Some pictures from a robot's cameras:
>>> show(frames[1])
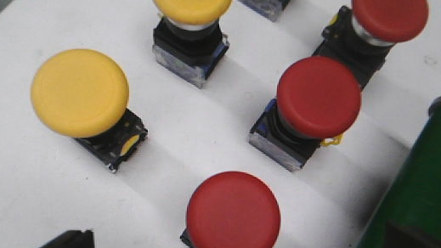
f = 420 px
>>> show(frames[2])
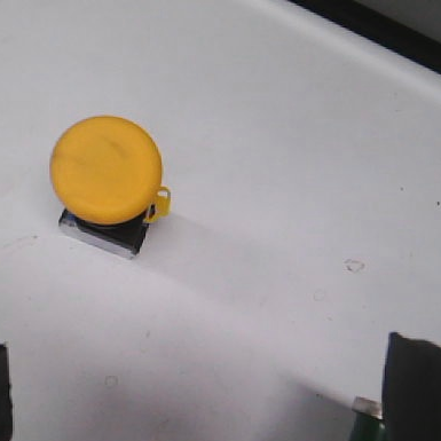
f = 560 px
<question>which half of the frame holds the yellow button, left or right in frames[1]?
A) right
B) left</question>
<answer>B</answer>
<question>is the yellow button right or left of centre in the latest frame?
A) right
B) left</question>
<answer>B</answer>
